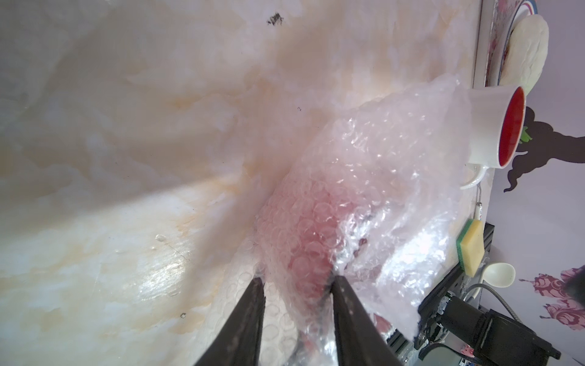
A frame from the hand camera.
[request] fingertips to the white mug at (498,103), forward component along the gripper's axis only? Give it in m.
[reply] 0.153 metres
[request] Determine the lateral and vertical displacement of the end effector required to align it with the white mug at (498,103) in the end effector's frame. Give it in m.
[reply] right: 0.207 metres / up: 0.057 metres
